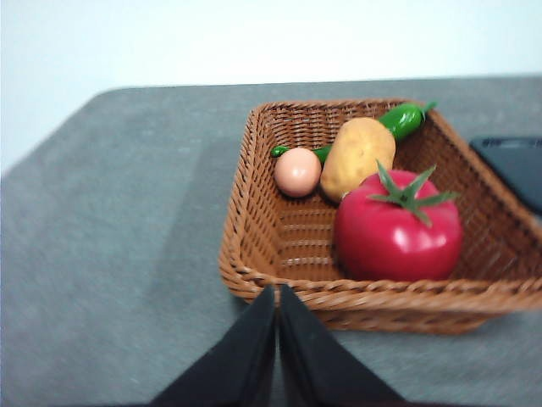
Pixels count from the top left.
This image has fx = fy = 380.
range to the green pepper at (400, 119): 15.2 in
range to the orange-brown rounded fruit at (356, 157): 12.4 in
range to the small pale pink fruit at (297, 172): 13.3 in
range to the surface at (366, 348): 9.5 in
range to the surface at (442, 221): 8.9 in
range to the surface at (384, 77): 27.9 in
